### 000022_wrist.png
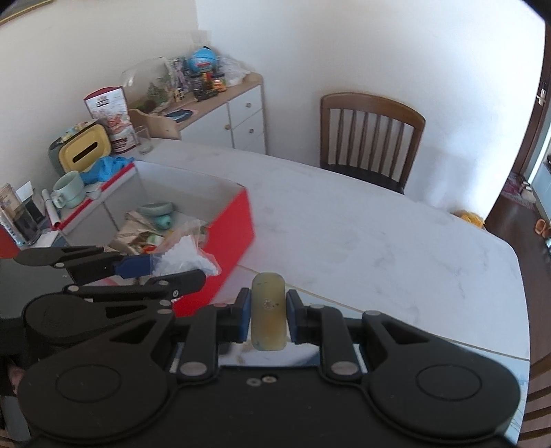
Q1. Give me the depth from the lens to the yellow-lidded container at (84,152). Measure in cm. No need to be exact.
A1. 60

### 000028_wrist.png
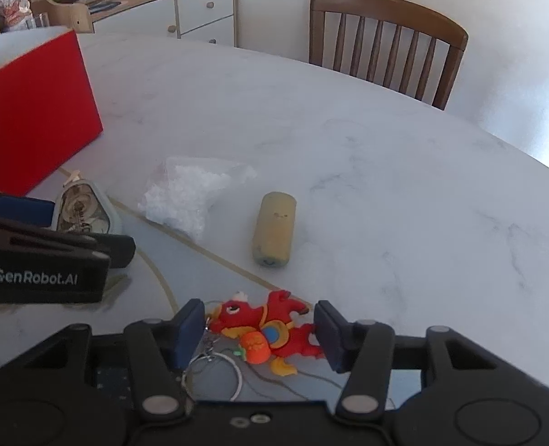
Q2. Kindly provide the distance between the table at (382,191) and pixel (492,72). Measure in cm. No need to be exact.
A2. 89

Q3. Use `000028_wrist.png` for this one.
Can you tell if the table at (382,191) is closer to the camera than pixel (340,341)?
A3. no

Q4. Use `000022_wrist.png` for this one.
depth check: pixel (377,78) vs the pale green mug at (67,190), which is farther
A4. pixel (377,78)

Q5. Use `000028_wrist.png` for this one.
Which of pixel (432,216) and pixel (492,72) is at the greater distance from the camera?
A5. pixel (492,72)

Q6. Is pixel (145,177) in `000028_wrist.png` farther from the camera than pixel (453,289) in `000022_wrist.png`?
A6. no

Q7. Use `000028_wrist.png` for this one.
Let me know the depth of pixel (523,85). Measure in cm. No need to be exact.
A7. 74

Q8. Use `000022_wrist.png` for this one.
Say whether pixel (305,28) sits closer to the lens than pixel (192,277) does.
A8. no

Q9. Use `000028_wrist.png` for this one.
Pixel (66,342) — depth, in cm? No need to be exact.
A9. 7

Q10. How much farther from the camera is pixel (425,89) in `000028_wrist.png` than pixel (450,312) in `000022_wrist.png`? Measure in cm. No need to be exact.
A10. 56

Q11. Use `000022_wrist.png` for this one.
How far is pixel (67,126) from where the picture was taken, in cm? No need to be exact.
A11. 64

